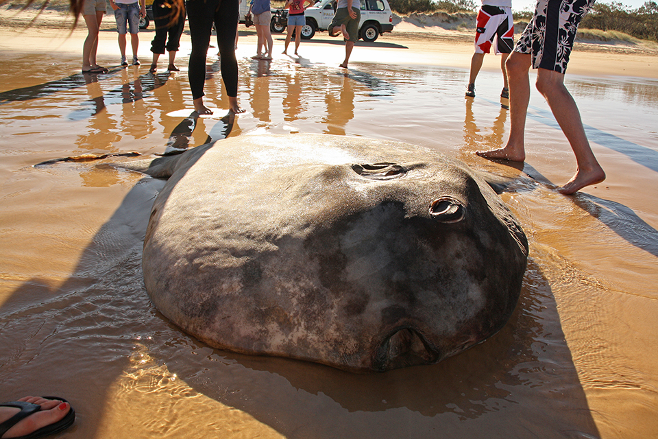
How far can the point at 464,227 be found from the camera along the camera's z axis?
1479 millimetres

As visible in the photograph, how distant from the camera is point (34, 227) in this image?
229cm

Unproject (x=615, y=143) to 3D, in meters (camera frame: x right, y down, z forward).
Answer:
(3.05, -0.81, 4.58)

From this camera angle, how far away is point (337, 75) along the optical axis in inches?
329

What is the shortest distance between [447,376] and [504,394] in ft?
0.60

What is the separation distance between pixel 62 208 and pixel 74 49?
1015cm

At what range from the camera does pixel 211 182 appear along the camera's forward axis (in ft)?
6.52

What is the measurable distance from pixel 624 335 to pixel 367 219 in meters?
1.18

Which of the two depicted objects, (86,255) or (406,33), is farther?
(406,33)

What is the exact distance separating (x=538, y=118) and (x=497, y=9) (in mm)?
1594

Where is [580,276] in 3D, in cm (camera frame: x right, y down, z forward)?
(124, 28, 211)

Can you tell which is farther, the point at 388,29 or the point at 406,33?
the point at 406,33

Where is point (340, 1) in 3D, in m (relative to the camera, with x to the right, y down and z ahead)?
(0.26, -4.66, 9.20)

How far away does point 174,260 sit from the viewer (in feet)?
5.53

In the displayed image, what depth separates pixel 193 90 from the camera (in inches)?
184

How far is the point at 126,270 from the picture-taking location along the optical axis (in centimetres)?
196

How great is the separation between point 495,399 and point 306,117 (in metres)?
4.04

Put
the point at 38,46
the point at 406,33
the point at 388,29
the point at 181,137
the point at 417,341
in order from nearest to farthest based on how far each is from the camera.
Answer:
the point at 417,341 → the point at 181,137 → the point at 38,46 → the point at 388,29 → the point at 406,33

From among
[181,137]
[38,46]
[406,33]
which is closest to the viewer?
[181,137]

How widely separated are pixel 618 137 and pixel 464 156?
2.23m

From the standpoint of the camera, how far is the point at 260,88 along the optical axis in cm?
651

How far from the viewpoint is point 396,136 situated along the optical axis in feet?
14.4

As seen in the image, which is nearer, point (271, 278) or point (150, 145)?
point (271, 278)
